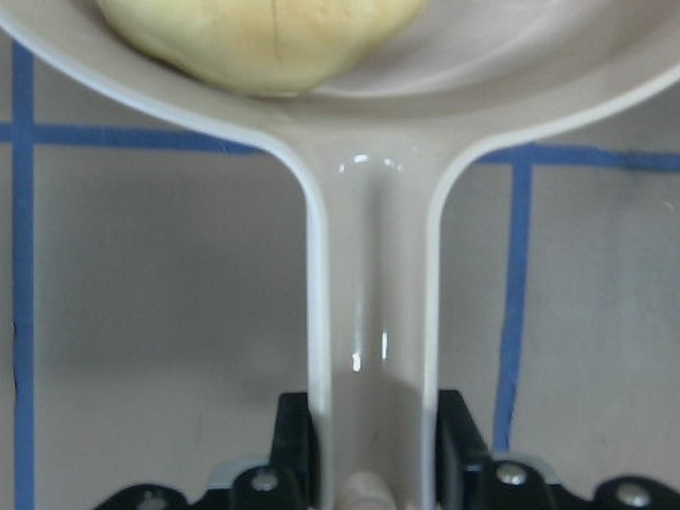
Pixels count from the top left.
What depth does the camera see the point at (110, 288) at?
1: 30.2 cm
2: 43.2 cm
Answer: 1
Which has more distance from the camera: the point at (348, 292) or the point at (102, 396)?
1: the point at (102, 396)
2: the point at (348, 292)
Answer: 1
Find the distance between the point at (504, 108) and the camera.
1: 16.8 cm
2: 28.8 cm
3: 49.5 cm
4: 9.8 cm
Answer: 1
Of the point at (523, 90) and the point at (629, 306), is the latter farther from the camera?
1: No
2: Yes
Answer: 2
From the camera's point of view, is the point at (679, 213) more than 13 cm away?
1: No
2: Yes
Answer: 2
how far apart the point at (348, 292) and the point at (629, 306)
1: 44.2 cm
2: 22.8 cm
3: 85.8 cm
4: 166.5 cm
Answer: 2
